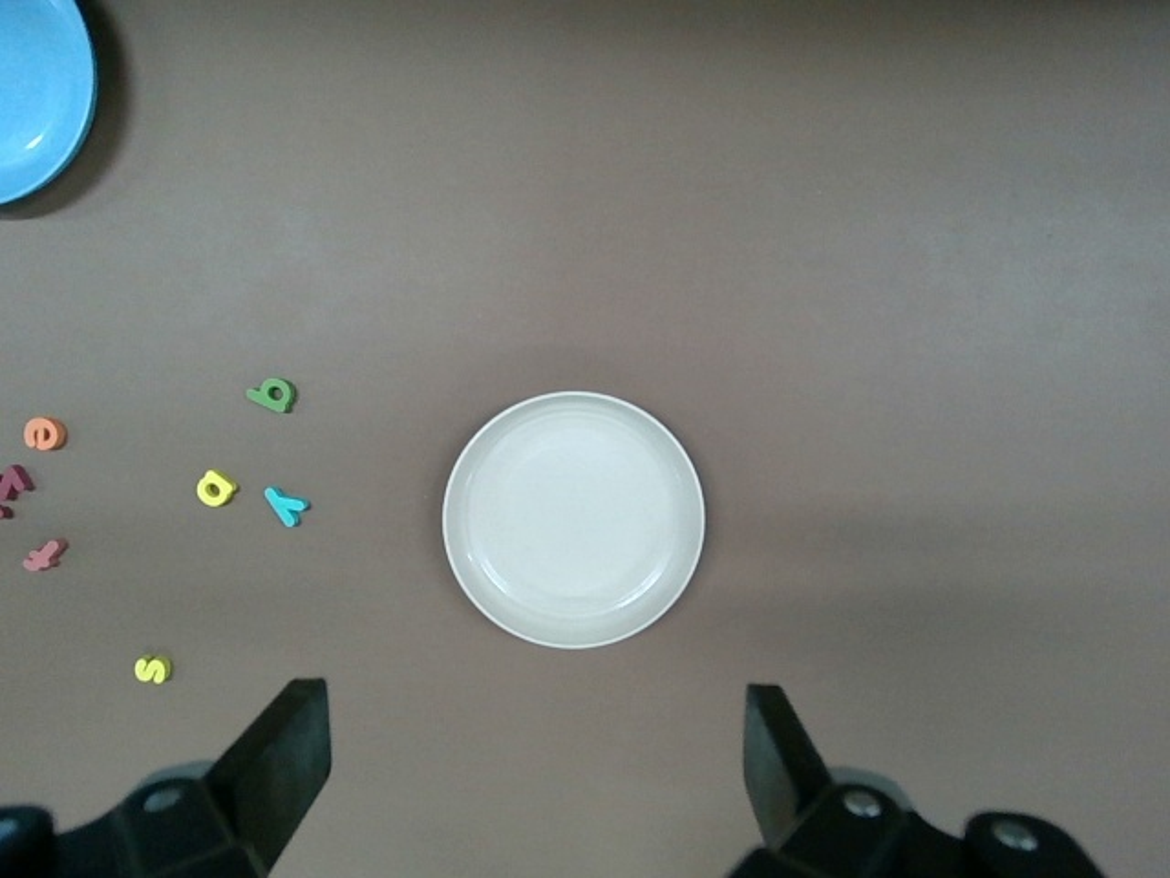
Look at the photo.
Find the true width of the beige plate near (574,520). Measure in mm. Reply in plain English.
Width-wise, the beige plate near (574,520) comes in at 198 mm.
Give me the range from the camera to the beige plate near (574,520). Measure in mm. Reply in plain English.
The distance from the camera to the beige plate near (574,520) is 555 mm.
